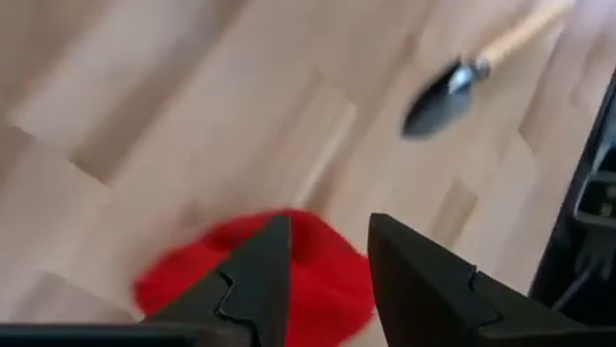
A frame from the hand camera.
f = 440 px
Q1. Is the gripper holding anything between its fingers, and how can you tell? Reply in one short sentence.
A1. No, its fingers are apart with nothing gripped between them.

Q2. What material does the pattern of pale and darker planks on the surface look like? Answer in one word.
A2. Wood

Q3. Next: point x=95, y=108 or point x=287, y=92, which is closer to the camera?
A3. point x=95, y=108

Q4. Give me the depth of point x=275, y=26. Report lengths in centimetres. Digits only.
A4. 22.2

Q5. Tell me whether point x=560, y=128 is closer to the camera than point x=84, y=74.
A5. No

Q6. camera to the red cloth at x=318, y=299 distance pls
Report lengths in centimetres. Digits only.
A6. 17.9

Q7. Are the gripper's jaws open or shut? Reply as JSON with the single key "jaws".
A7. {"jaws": "open"}

